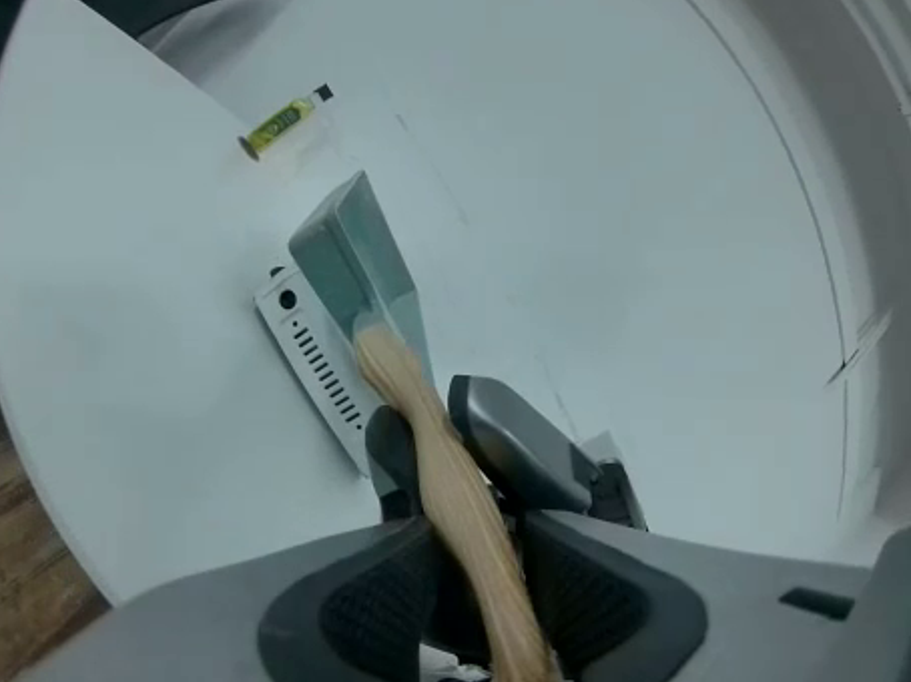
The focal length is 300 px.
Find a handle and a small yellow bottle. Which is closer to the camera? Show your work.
Handle: at (458, 502), depth ≈ 10.2 cm
Small yellow bottle: at (287, 121), depth ≈ 51.4 cm
Comparison: 10.2 < 51.4
Answer: handle
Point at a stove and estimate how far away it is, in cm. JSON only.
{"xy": [304, 364], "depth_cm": 32.7}
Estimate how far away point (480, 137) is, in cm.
59.4
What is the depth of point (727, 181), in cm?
60.5
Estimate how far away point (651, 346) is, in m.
0.66
